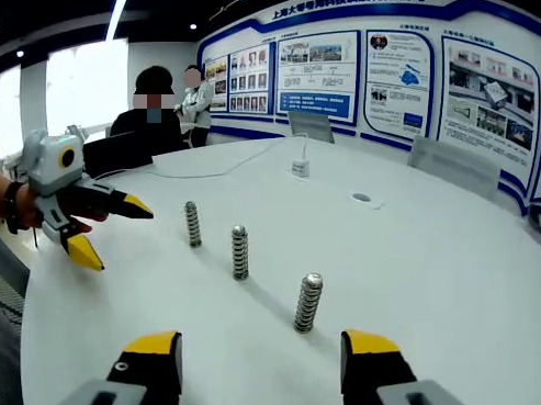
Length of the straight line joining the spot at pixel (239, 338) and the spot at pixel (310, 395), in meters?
approx 0.073 m

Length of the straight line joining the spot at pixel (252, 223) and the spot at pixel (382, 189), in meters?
approx 0.365 m

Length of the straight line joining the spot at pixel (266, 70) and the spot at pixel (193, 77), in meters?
approx 1.135 m

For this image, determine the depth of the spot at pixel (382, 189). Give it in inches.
It's 20.9 in away.

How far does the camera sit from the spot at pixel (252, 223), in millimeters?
It's 339 mm away.

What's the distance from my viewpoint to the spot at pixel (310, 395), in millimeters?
I'd say 116 mm.

